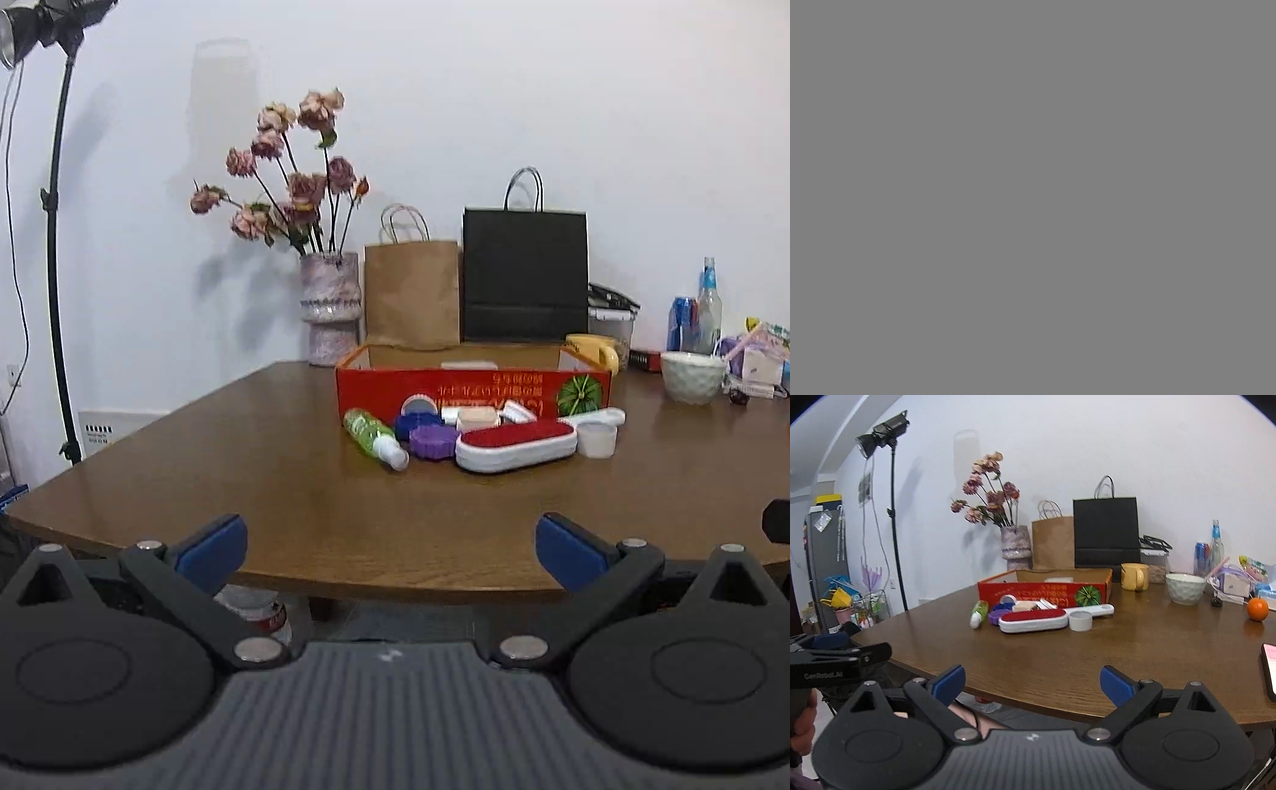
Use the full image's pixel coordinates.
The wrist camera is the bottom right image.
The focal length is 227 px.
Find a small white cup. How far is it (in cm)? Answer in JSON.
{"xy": [1081, 621], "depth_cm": 40.5}
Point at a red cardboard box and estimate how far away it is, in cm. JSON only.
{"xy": [1045, 589], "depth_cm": 51.2}
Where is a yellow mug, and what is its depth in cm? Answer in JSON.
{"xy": [1134, 577], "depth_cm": 65.2}
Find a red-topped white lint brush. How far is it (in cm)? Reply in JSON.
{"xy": [1033, 621], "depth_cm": 41.2}
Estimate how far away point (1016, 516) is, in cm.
100.8
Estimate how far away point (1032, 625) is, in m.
0.413
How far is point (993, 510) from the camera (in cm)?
84.7
